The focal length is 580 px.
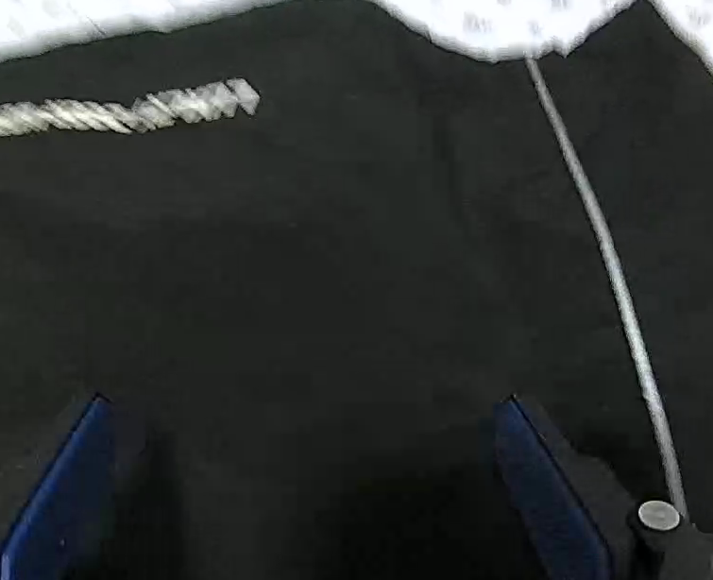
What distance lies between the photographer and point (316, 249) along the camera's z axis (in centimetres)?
15.0

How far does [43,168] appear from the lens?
0.163 m

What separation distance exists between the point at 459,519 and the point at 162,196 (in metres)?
0.116

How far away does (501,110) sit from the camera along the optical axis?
17.6 centimetres

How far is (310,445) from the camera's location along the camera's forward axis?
0.419 feet

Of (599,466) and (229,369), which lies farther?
(229,369)

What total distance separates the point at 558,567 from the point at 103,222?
141mm

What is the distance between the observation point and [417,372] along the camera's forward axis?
13.7cm

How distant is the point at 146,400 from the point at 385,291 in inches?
2.54

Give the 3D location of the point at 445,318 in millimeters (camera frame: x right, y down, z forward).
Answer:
(22, 7, 144)

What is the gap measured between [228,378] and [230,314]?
0.016 m

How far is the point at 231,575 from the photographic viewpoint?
0.112 meters

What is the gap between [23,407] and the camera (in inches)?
5.01

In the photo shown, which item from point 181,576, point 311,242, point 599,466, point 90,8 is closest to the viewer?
point 599,466

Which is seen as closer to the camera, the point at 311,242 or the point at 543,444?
the point at 543,444

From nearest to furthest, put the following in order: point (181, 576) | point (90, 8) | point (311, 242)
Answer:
point (181, 576)
point (311, 242)
point (90, 8)

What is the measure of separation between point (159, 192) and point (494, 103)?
0.109 metres

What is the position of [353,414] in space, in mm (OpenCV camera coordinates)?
(0, 28, 131)

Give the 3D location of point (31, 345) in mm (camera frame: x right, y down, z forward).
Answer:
(-84, 16, 134)

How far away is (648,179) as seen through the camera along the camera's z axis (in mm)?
149

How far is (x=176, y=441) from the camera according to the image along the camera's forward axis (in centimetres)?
12.7

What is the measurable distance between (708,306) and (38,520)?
0.148 metres
